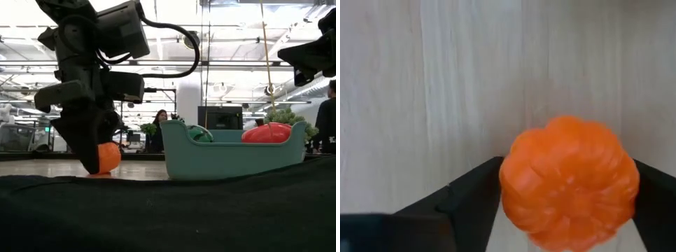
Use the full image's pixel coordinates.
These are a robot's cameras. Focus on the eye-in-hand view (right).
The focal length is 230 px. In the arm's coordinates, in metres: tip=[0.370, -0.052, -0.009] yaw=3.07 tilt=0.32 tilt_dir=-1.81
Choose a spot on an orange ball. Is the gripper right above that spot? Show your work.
Orange ball: pixel (568, 183)
Going straight down, the gripper lands at: (561, 167)
Gap right in the image ≈ -0.003 m
Gap up in the image ≈ 0.003 m
Image right, in the arm's axes = (cos(yaw), sin(yaw)) = (cos(3.07), sin(3.07)) = (-0.997, 0.072)
Image up, in the arm's axes = (-sin(yaw), cos(yaw)) = (-0.072, -0.997)
Move = gap right × image right + gap up × image up = -0.003 × (-0.997, 0.072) + 0.003 × (-0.072, -0.997) = (0.003, -0.003) m
Target = tip + move = (0.370, -0.052) + (0.003, -0.003) = (0.373, -0.055) m
Length of the move = √(0.003² + (-0.003)²) = 0.004 m
Lined up (within 0.02 m)? 0.004 < 0.02, so yes
